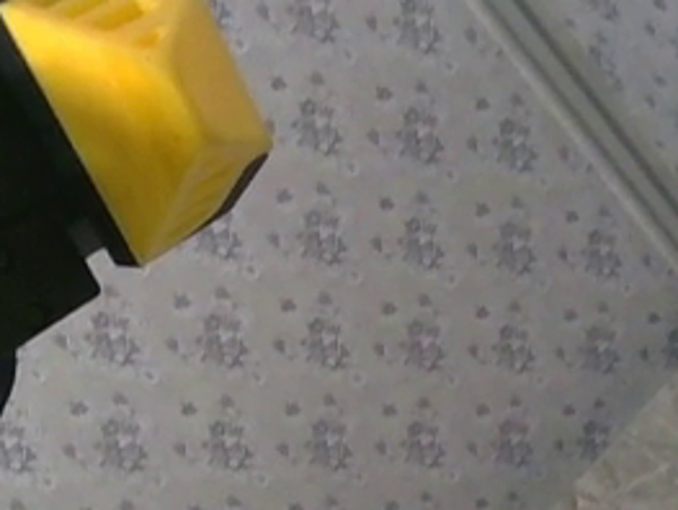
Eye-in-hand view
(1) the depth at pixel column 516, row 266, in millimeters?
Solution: about 884mm
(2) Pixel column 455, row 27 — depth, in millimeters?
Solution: about 847mm
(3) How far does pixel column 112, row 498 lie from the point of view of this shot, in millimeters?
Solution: about 787mm
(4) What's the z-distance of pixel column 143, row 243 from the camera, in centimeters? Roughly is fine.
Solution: about 20cm
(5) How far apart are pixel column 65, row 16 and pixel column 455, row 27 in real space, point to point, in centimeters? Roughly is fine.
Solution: about 69cm
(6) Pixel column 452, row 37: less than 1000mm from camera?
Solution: yes
